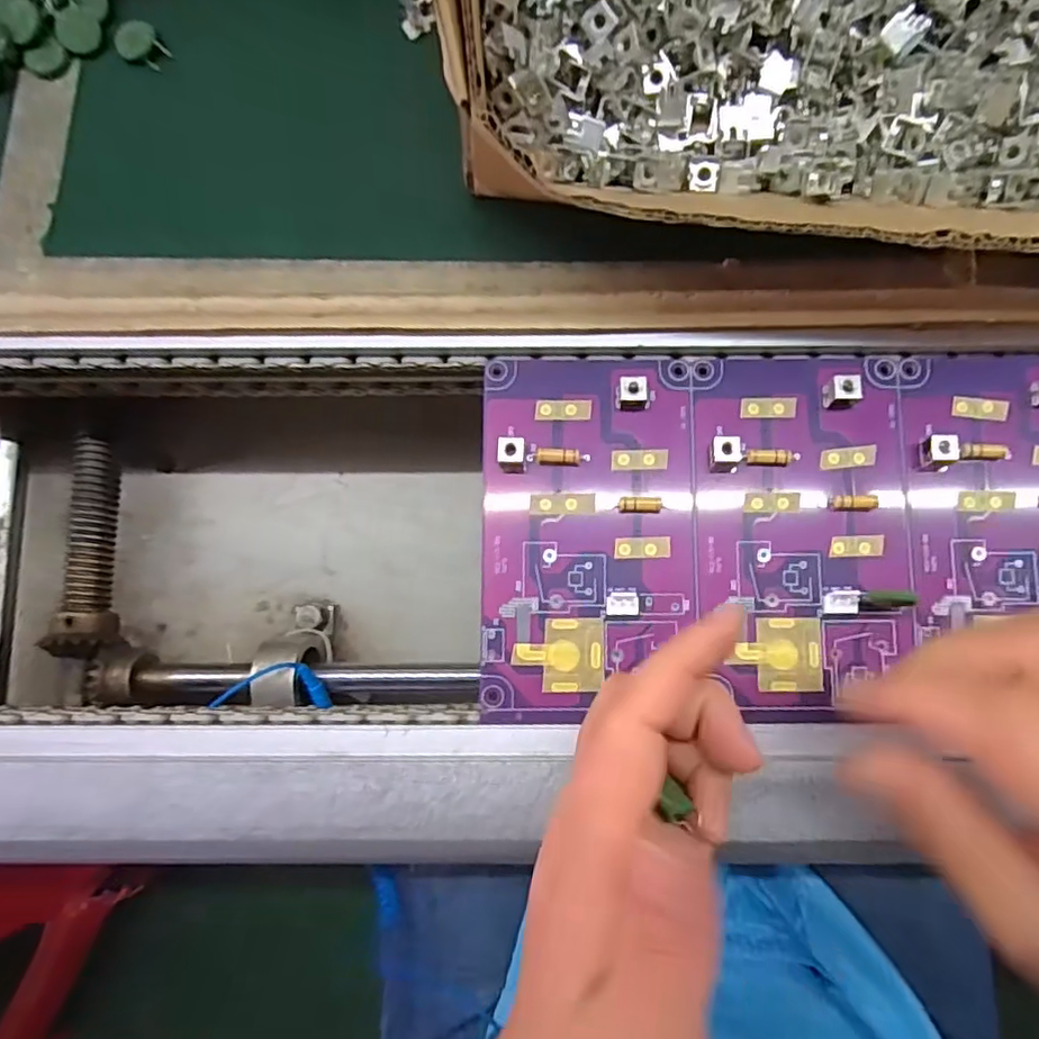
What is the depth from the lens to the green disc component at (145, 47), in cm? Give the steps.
Opposite edges: (114, 49), (169, 49)
Physical size parallel to the image plane ≈ 2.3 cm
Size in pixels = 169 - 114 = 55 px
Focal length ≈ 670 px
Depth = focal length × physical size / size in pixels = 670 × 2.3 / 55 = 28.0 cm
